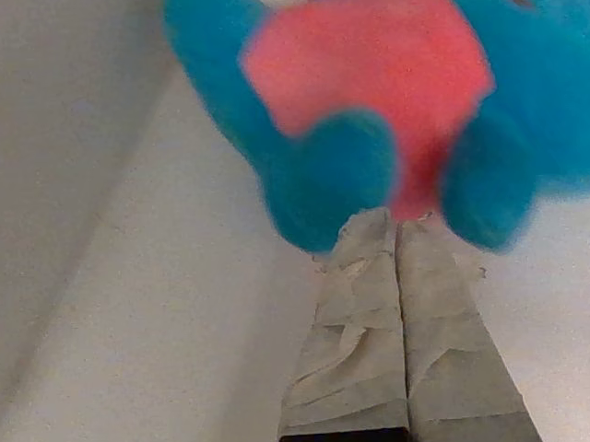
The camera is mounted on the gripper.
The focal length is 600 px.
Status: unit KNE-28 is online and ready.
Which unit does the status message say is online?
KNE-28

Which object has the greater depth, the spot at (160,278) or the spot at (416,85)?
The spot at (160,278)

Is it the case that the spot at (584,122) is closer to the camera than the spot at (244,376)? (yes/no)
Yes

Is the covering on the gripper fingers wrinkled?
Yes, it is wrinkled.

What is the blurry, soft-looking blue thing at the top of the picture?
A plush toy.

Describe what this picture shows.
A blurry blue plush toy with a reddish-pink belly is at the tips of a gripper wrapped in worn, pale tape, against a plain light background.

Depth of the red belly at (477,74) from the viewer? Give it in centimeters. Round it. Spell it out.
Seventeen centimetres

